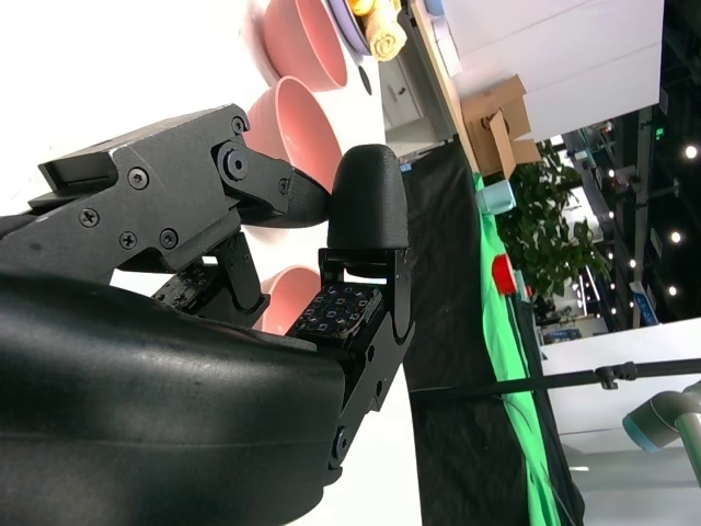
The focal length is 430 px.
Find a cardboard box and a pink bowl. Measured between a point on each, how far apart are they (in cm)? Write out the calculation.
Cardboard box: at (495, 115), depth ≈ 209.9 cm
Pink bowl: at (302, 46), depth ≈ 42.9 cm
Difference across the image ≈ 90.4 cm
Depth difference = 209.9 − 42.9 = 167.0 cm
Distance = √(difference across the image² + depth difference²) = √(90.4² + 167.0²) = 189.9 cm
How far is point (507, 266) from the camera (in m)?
0.98
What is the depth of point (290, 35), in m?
0.43
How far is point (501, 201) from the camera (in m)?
1.09
